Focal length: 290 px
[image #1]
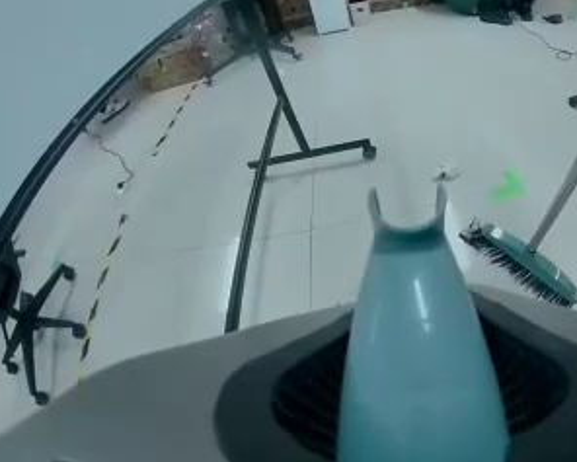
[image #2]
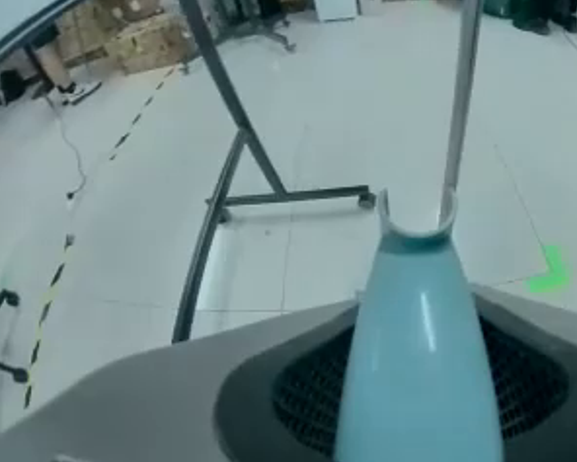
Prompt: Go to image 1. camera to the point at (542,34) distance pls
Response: around 121.8 centimeters

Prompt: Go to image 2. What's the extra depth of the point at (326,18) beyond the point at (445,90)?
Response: around 68.9 centimeters

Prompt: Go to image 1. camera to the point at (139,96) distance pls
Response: around 275.2 centimeters

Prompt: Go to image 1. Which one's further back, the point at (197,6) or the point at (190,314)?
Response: the point at (190,314)

